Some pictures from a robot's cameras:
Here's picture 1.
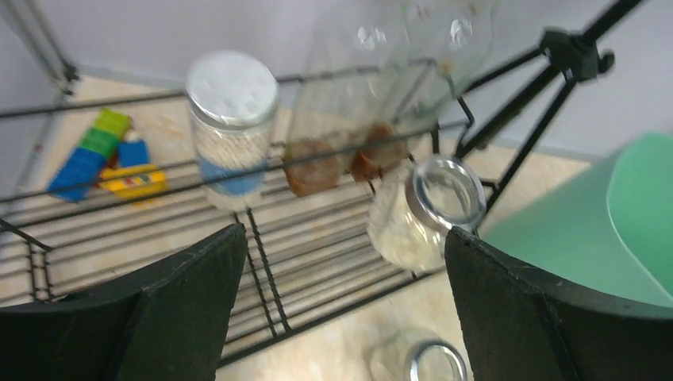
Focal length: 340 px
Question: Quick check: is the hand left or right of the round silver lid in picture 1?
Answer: right

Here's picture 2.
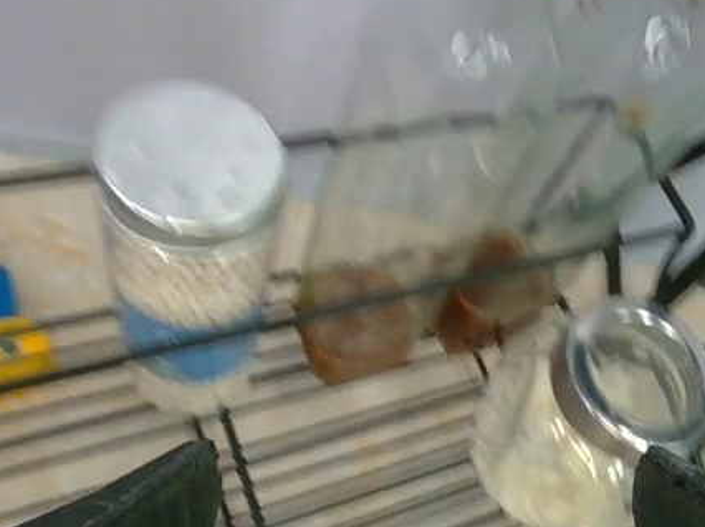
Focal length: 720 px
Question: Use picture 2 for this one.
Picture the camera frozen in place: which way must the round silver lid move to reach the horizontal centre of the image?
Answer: right

